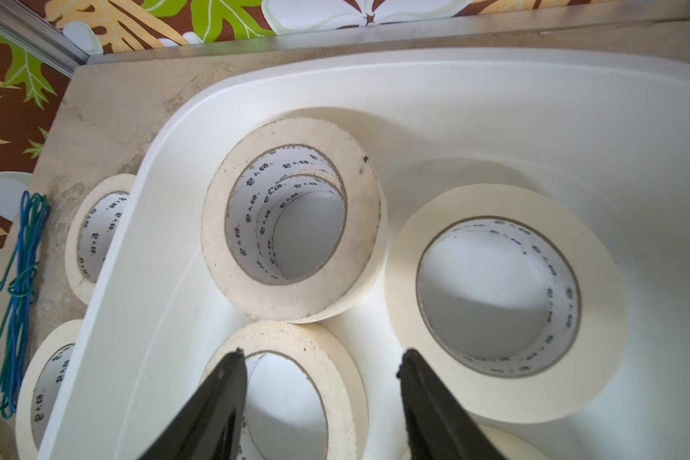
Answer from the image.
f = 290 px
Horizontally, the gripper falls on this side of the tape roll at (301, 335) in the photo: right
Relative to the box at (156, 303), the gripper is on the right.
